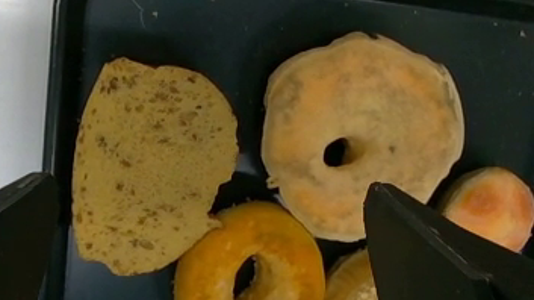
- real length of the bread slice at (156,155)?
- 0.110 metres.
